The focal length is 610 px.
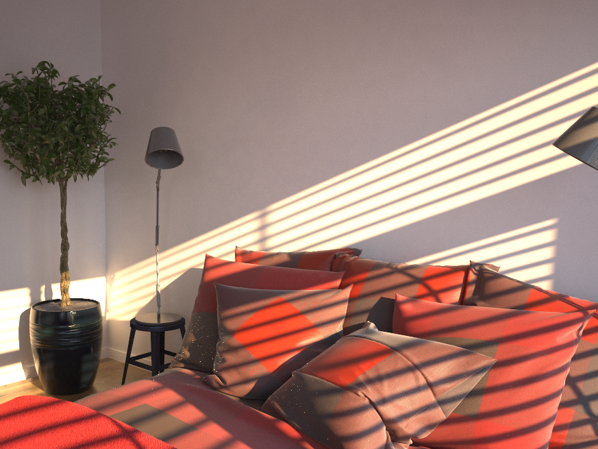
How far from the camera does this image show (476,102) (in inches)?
107

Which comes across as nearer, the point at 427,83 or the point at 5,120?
the point at 427,83

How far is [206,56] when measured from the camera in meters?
3.68

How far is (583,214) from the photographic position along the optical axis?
2.47 meters

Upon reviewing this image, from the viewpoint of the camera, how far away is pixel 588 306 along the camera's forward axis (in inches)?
89.2

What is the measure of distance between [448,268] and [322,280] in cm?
56

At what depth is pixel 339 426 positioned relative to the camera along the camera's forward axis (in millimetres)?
1842

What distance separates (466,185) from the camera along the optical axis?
9.03ft

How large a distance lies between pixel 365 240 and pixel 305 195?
0.44 m

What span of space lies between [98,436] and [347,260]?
57.9 inches

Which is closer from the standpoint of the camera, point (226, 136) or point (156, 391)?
point (156, 391)

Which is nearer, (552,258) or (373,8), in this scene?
(552,258)

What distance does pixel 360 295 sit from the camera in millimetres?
2657

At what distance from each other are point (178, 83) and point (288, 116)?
2.99 ft

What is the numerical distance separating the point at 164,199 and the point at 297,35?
4.61ft

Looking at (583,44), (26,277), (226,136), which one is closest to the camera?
(583,44)

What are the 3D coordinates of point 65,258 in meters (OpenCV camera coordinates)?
(-1.45, 0.21, 3.72)

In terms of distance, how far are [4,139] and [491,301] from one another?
9.20 feet

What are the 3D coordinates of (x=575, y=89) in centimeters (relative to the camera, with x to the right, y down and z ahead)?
(109, -53, 247)

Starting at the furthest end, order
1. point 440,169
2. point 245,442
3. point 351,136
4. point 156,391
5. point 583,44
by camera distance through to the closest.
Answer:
point 351,136, point 440,169, point 583,44, point 156,391, point 245,442

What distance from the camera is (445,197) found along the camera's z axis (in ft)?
9.23

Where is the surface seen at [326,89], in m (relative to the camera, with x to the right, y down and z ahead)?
(0.14, -0.69, 3.17)

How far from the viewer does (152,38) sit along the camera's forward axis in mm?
3956
